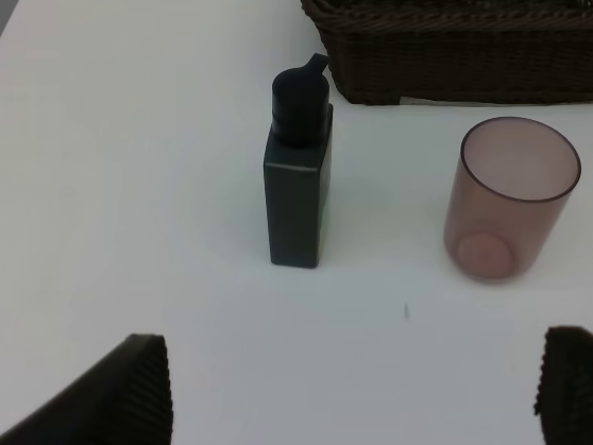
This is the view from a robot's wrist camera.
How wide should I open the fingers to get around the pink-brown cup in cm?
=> 6.3 centimeters
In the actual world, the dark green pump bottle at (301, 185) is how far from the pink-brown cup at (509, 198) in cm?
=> 11.7 centimeters
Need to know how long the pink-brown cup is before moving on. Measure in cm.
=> 10.9 centimeters
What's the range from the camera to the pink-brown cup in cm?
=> 35.8 centimeters
